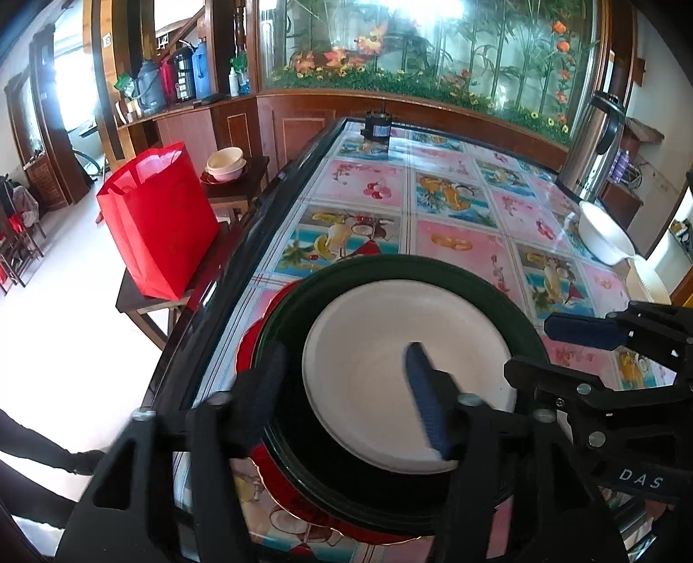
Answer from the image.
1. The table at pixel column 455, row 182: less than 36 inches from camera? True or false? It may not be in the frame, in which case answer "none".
True.
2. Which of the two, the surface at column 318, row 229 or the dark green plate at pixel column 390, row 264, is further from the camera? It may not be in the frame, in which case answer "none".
The surface at column 318, row 229.
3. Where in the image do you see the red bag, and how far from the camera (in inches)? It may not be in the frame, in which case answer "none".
column 158, row 225, 16.7 inches
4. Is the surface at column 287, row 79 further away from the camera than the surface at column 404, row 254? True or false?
True.
